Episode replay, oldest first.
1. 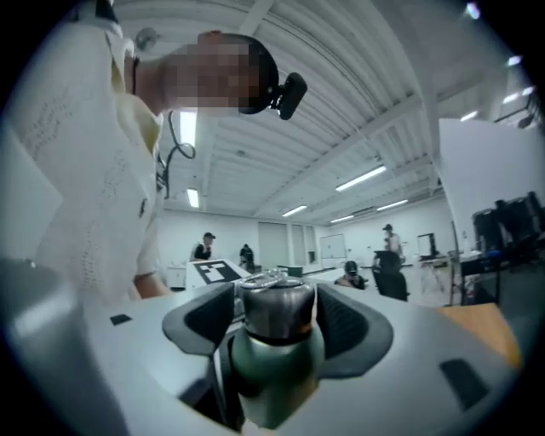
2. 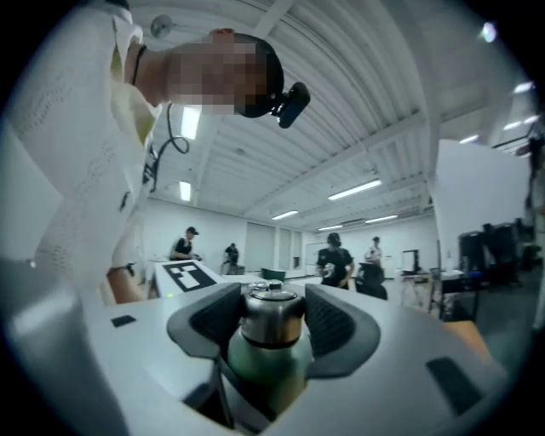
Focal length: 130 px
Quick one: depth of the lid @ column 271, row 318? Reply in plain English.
The lid @ column 271, row 318 sits about 0.07 meters away.
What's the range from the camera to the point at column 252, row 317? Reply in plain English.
It's 0.07 meters away.
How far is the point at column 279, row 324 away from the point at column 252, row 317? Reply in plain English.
About 0.02 meters apart.
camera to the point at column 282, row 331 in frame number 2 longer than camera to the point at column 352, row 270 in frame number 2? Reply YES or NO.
NO
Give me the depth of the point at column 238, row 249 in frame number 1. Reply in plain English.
The point at column 238, row 249 in frame number 1 sits about 4.12 meters away.
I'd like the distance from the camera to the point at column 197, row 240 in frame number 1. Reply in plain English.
Maybe 3.63 meters.
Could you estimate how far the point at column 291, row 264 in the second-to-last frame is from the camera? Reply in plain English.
It's about 4.54 meters away.
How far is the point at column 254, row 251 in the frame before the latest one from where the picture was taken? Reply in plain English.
About 4.27 meters from the camera.
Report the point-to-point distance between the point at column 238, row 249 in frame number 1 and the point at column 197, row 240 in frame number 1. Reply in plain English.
My estimate is 1.31 meters.
